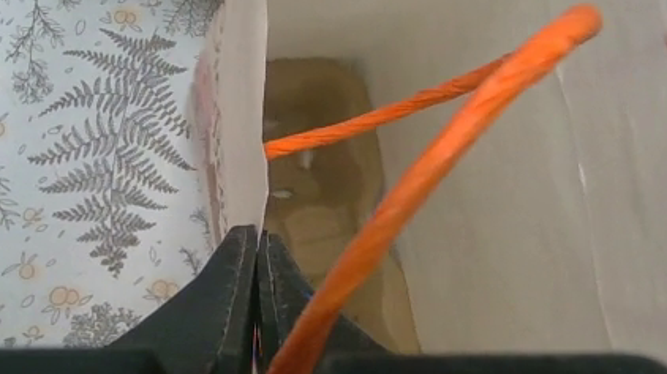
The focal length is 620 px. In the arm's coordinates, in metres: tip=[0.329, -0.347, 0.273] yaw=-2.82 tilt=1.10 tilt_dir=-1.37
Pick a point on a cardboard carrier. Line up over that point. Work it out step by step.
Cardboard carrier: at (323, 164)
Where the gripper would land: (166, 280)
Offset right in the picture ≈ 0.087 m
Offset up in the picture ≈ 0.069 m
Picture right, in the arm's axes = (cos(yaw), sin(yaw)) = (cos(-2.82), sin(-2.82)) = (-0.949, -0.316)
Picture up, in the arm's axes = (-sin(yaw), cos(yaw)) = (0.316, -0.949)
Move = offset right · picture right + offset up · picture up = 0.087 · (-0.949, -0.316) + 0.069 · (0.316, -0.949) = (-0.061, -0.093) m
New position = tip + move = (0.329, -0.347) + (-0.061, -0.093) = (0.268, -0.440) m
Distance to move = √((-0.061)² + (-0.093)²) = 0.111 m
Lined up before moving (within 0.02 m)? 0.111 ≥ 0.02, so no
